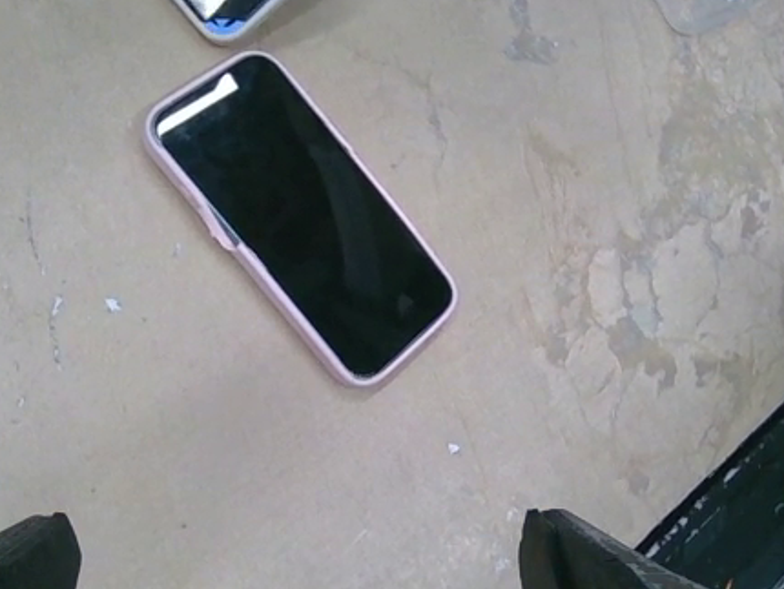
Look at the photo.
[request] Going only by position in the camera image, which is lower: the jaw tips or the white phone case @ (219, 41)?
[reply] the jaw tips
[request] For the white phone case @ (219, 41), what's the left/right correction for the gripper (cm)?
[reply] 4.8 cm to the left
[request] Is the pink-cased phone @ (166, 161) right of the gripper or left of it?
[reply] left
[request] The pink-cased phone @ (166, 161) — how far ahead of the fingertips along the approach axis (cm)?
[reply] about 21.3 cm
